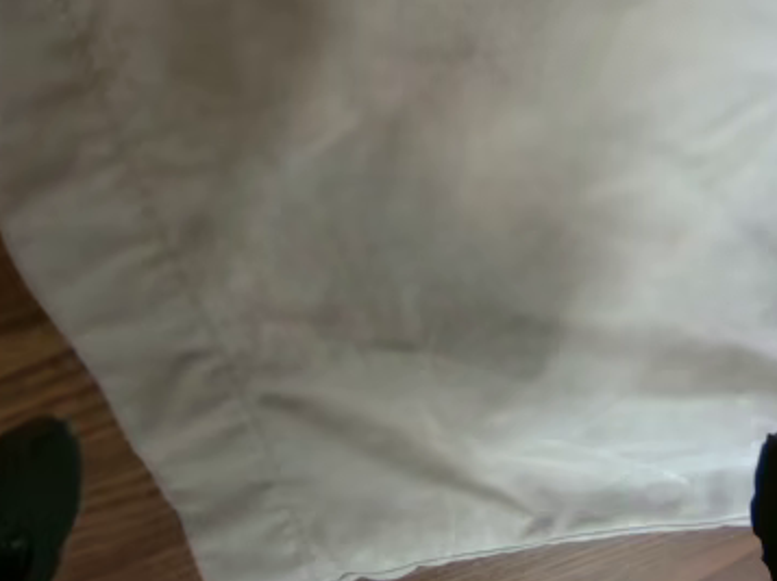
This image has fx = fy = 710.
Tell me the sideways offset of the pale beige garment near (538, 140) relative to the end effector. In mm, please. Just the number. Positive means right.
+27

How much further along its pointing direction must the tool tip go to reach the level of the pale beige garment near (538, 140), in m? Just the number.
0.080

